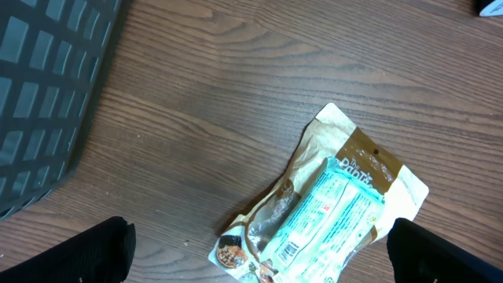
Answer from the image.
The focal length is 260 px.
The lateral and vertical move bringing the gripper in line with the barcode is 0.037 m to the right and 0.140 m down.
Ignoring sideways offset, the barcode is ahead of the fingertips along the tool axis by 0.111 m.
